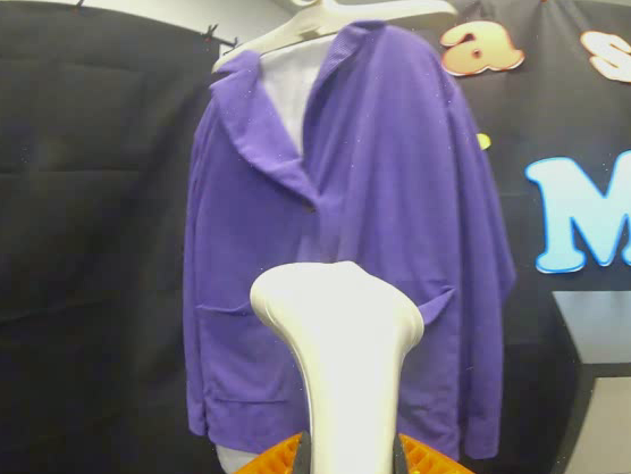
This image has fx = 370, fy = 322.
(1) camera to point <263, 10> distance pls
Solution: ~98.9 inches.
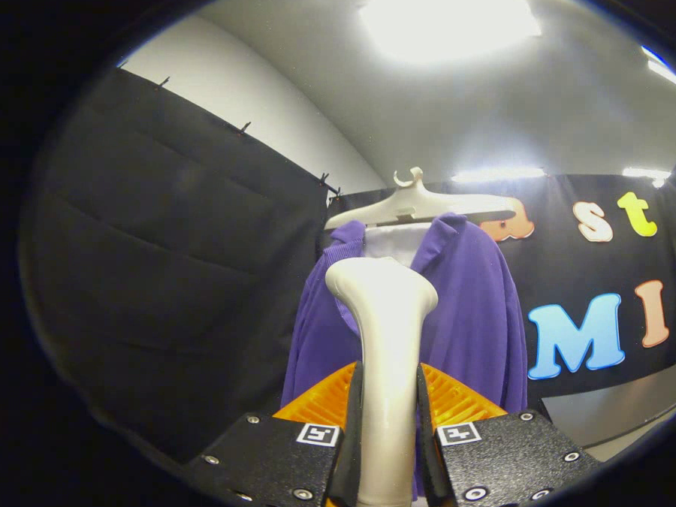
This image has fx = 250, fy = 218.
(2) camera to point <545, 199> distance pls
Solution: ~30.0 inches.
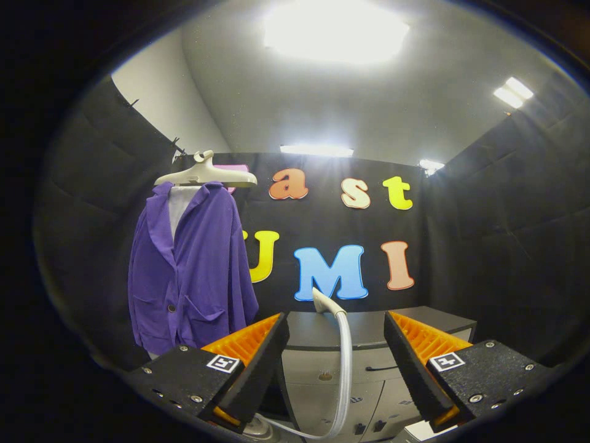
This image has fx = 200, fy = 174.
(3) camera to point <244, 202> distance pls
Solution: ~44.5 inches.
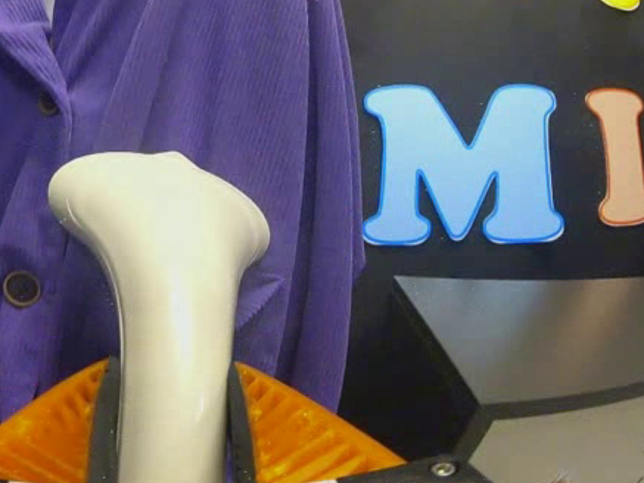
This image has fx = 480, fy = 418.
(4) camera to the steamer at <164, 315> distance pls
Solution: ~5.5 inches.
